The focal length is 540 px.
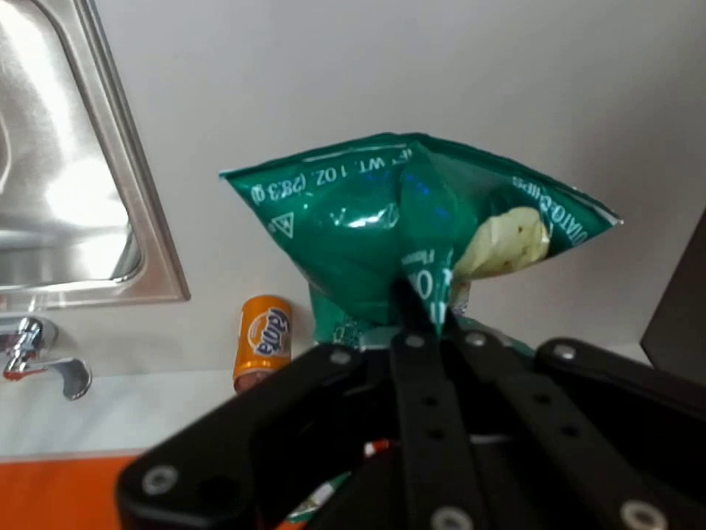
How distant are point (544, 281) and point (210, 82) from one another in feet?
1.27

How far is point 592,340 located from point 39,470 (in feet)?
2.15

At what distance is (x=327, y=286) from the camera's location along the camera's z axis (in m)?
0.16

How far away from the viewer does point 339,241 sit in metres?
0.15

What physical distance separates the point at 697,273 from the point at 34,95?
63.6cm

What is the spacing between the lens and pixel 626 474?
79 mm

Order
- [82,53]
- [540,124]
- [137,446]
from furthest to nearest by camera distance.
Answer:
1. [137,446]
2. [540,124]
3. [82,53]

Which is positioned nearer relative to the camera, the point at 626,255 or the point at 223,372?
the point at 626,255

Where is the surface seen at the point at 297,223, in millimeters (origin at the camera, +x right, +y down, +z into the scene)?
(-15, -11, 147)

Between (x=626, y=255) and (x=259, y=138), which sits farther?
(x=626, y=255)

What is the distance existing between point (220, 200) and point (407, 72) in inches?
7.91

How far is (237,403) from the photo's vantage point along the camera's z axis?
104mm

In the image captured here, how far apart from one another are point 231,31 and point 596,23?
0.27 meters

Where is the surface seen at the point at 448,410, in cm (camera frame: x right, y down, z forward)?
(1.7, 2.6, 9.7)

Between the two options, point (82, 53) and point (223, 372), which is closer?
point (82, 53)

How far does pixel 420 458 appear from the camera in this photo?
0.08 m

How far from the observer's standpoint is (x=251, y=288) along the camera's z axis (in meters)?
0.57

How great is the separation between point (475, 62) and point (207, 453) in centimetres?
40.0

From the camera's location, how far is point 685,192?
51.4cm

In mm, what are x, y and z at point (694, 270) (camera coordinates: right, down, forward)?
(332, 5, 551)

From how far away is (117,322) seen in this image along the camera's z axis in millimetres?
596

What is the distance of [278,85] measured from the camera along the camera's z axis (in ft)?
1.40

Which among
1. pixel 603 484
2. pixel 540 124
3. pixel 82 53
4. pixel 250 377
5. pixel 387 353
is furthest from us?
pixel 250 377
